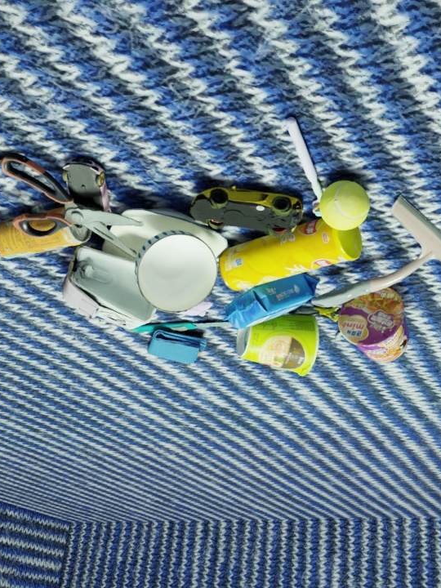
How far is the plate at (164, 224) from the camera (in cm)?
112.0
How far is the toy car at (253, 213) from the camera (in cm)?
102.6
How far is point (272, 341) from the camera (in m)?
1.263
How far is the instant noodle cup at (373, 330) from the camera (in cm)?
124.7
